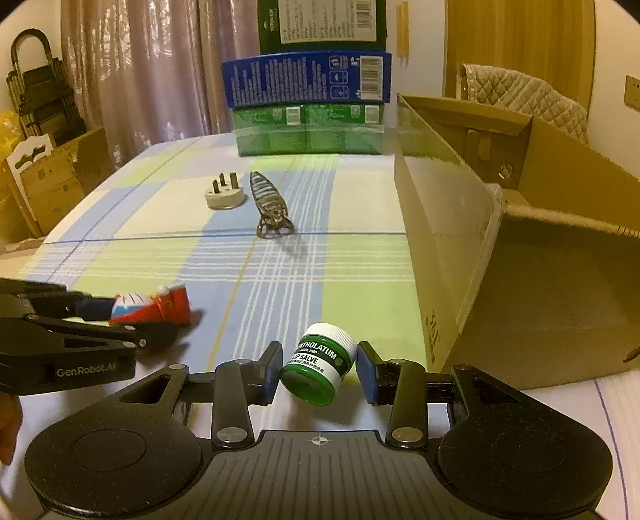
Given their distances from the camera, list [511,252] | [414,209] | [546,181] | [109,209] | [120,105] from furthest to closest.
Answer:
[120,105] → [109,209] → [546,181] → [414,209] → [511,252]

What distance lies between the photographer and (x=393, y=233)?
1.016ft

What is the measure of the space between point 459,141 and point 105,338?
17.42 inches

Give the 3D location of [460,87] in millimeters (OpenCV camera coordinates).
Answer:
(326, -436, 534)

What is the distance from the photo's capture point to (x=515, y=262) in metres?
0.098

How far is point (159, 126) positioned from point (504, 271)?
5.897ft

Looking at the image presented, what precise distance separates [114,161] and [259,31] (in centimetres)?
166.7

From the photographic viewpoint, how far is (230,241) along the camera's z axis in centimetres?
31.3

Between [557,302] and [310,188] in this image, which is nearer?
[557,302]

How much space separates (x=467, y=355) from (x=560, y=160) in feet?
1.037

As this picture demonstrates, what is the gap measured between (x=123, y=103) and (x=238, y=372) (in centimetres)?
187.3

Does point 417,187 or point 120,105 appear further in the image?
point 120,105

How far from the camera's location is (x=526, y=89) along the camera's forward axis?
0.480m

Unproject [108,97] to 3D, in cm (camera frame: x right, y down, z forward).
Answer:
(-122.5, -104.5, 118.3)

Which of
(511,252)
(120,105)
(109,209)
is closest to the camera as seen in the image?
(511,252)

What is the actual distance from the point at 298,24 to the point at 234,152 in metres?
0.280

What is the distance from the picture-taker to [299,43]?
0.370 metres

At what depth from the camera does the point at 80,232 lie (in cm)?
36.1

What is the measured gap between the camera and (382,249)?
0.290 m

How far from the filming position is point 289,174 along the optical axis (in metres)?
0.438

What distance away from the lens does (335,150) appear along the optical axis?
48.9cm

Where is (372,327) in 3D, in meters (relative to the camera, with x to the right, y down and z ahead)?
(0.039, 0.037, 0.219)

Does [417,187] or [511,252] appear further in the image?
[417,187]
